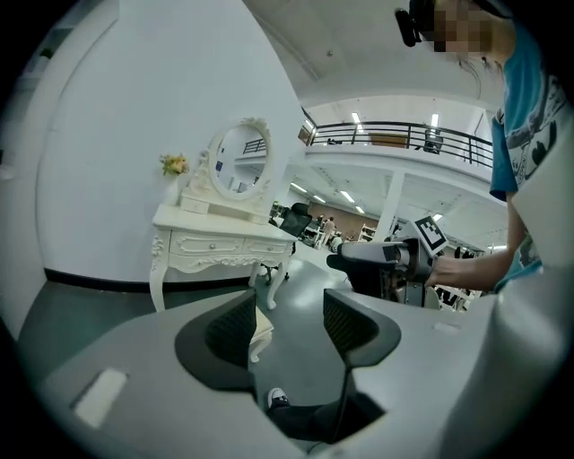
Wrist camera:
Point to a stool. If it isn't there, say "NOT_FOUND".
column 262, row 328
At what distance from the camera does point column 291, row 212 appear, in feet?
7 feet
